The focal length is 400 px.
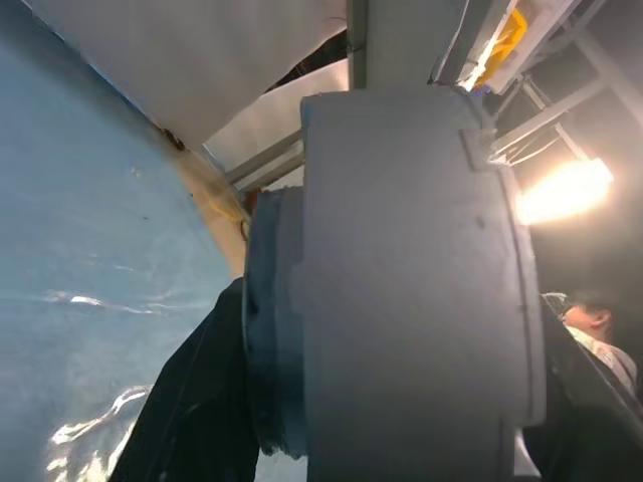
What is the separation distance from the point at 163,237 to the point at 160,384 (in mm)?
404

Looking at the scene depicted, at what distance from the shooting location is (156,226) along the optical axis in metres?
0.44

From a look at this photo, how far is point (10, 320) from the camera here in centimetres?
18.4

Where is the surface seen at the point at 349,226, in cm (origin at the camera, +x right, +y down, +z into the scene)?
(0.4, -0.3, 6.1)

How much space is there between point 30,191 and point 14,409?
0.16 meters

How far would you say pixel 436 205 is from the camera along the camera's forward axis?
63 mm

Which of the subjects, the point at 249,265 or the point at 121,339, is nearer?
the point at 249,265

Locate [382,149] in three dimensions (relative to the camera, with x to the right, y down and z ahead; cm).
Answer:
(0.9, -1.6, 6.6)

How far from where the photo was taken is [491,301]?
2.38 inches

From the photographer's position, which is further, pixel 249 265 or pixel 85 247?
pixel 85 247

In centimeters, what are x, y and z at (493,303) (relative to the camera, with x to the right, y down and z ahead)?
(2.6, 0.9, 6.0)

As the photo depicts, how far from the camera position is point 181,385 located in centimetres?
6.2

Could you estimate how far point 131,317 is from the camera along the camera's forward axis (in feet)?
0.92

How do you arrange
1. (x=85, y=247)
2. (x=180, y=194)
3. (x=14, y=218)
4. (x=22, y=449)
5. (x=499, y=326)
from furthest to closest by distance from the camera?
(x=180, y=194), (x=85, y=247), (x=14, y=218), (x=22, y=449), (x=499, y=326)

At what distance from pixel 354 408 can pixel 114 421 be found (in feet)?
0.66

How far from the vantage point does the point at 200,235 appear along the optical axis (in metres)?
0.58

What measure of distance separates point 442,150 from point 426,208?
0.01 m

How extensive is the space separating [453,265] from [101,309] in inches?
10.10

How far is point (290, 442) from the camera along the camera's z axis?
68 millimetres

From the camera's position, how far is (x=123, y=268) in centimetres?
31.0

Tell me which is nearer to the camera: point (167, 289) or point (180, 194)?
point (167, 289)

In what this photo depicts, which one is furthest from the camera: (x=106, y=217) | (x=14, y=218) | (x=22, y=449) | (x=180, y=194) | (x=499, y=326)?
(x=180, y=194)

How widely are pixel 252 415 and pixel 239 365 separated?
0.01 m
